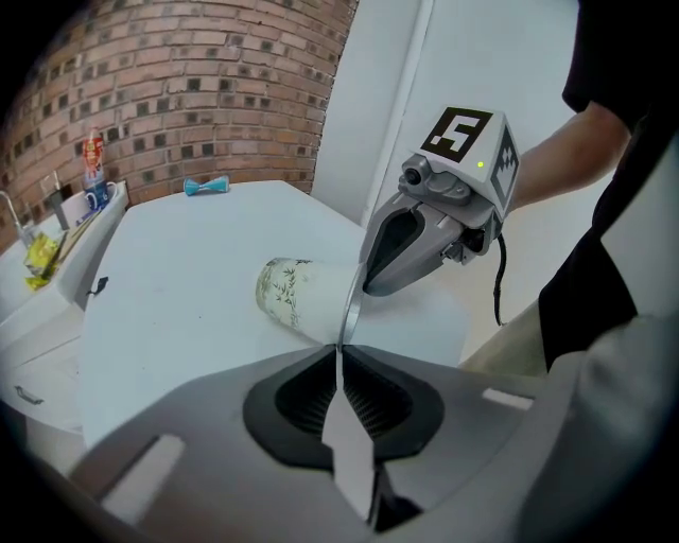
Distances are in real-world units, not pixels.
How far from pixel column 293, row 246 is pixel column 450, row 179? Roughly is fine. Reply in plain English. Roughly 26 centimeters.
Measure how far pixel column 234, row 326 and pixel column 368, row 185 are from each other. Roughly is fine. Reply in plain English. Looks like 62 centimeters.
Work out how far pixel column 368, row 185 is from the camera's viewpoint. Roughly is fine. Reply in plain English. Maybe 58 centimeters.
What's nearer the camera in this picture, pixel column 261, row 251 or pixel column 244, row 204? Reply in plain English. Pixel column 261, row 251 is the nearer one.
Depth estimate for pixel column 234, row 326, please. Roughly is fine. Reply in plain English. Pixel column 234, row 326 sits about 16 centimeters away.
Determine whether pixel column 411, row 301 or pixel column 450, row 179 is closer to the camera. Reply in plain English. Closer: pixel column 450, row 179
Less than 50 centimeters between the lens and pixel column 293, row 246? Yes.
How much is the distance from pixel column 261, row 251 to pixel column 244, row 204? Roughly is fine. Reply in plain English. About 23 centimeters.
